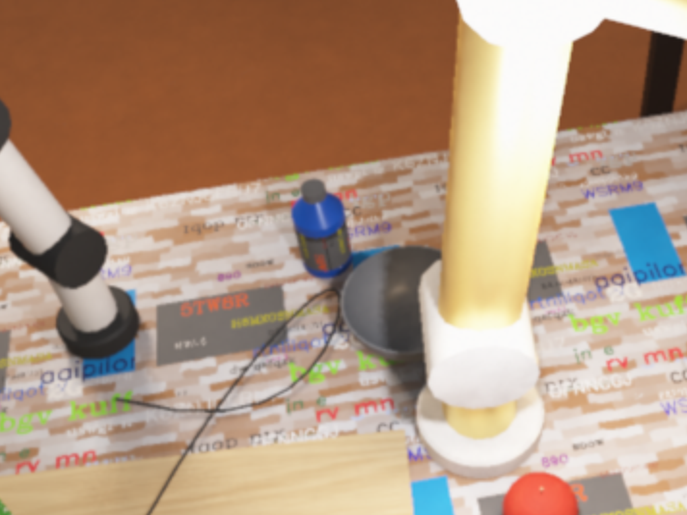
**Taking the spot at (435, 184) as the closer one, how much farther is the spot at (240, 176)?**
Looks like 1.35 m.

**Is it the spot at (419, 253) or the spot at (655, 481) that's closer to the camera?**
The spot at (655, 481), by the look of it.

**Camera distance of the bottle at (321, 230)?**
Looks like 1.24 m.

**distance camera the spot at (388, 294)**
Estimated at 1.26 m.

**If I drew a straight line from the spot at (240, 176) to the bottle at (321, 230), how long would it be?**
About 1.53 m apart.

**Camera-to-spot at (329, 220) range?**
Approximately 1.24 m.

